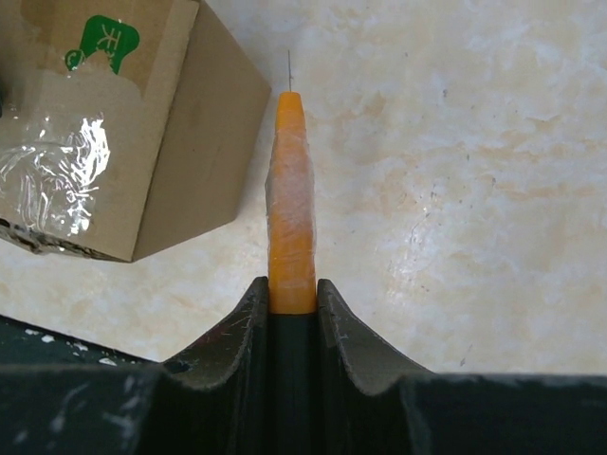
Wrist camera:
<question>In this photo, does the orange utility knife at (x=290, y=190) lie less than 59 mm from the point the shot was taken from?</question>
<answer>Nope.</answer>
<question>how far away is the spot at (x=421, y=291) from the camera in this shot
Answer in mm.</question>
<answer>It's 361 mm away.</answer>
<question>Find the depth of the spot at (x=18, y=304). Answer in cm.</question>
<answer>Its depth is about 38.3 cm.</answer>
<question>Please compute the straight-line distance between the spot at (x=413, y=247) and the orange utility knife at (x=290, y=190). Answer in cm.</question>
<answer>Straight line: 23.6 cm.</answer>
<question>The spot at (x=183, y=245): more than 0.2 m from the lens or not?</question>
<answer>Yep.</answer>
